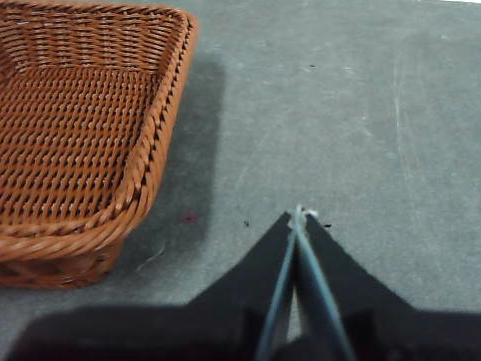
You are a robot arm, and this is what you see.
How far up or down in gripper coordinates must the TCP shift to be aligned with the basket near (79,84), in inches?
1.1in down
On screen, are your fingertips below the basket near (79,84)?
yes
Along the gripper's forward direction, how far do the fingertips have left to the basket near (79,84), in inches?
approx. 10.3in
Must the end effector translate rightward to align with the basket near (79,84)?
no
